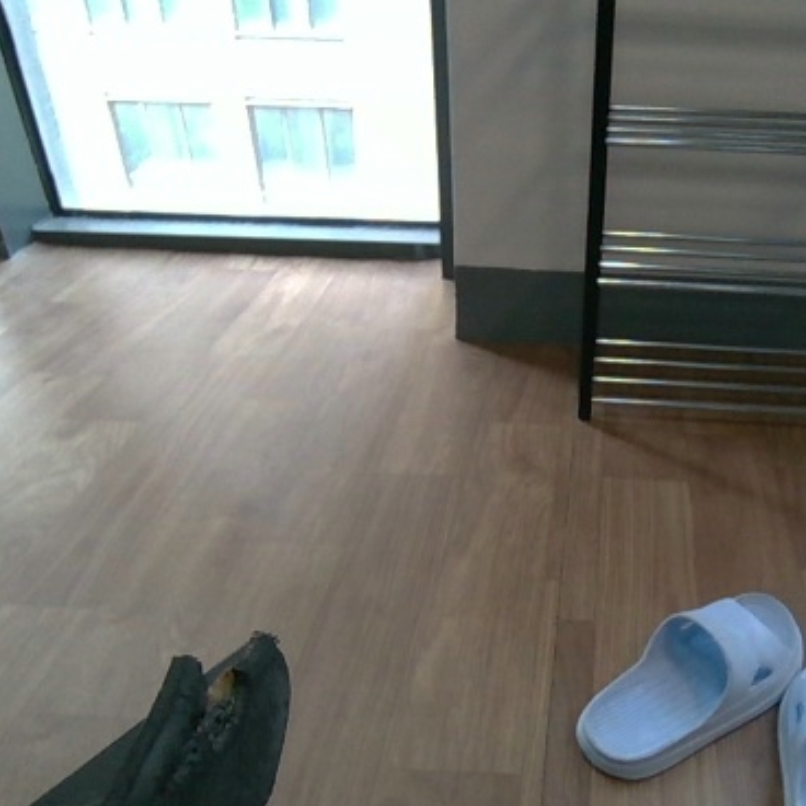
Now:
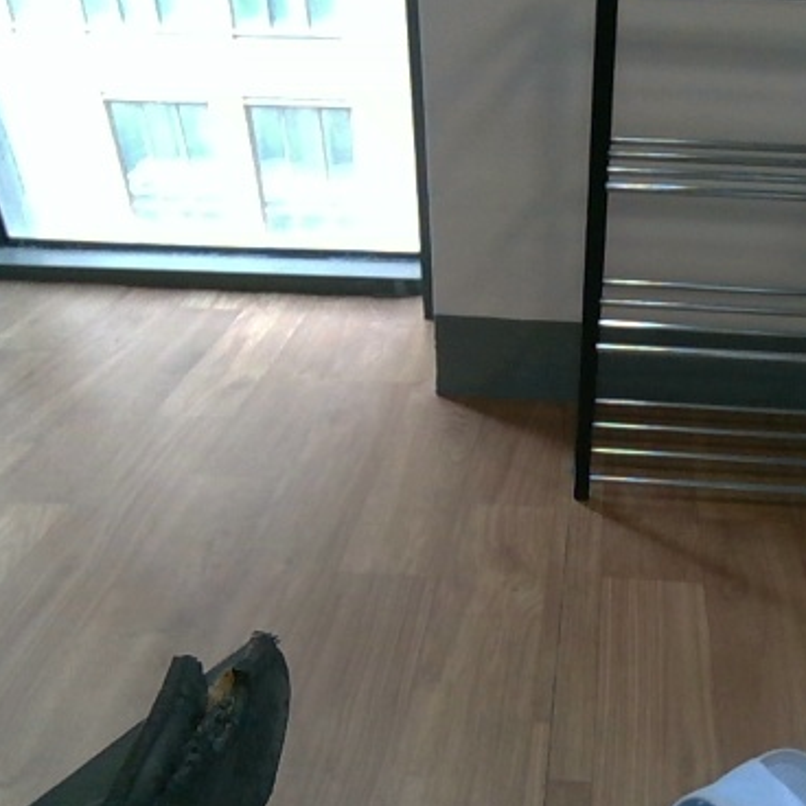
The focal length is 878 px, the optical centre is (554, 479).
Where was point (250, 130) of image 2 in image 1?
[253, 130]
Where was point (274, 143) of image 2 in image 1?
[276, 144]
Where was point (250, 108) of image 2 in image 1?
[253, 109]
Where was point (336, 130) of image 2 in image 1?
[337, 131]
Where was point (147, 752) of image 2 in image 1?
on the gripper
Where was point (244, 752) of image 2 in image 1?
on the gripper
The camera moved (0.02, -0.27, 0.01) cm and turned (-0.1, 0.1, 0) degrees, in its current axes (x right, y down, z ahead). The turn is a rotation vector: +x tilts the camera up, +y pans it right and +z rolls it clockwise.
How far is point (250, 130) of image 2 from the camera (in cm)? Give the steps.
Same point in image 1: (253, 130)
Lens distortion: small
Corrected for the turn = (253, 130) rotated by (0.1, -0.1, 0) degrees = (251, 128)
Parallax in y = 128 - 130 = -2 px, too small to triangulate
Depth by eye ≈ 166.0 cm
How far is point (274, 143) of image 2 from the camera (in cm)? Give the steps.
Same point in image 1: (276, 144)
Lens distortion: small
Corrected for the turn = (276, 144) rotated by (0.1, -0.1, 0) degrees = (274, 142)
Parallax in y = 142 - 143 = -1 px, too small to triangulate
Depth by eye ≈ 167.0 cm
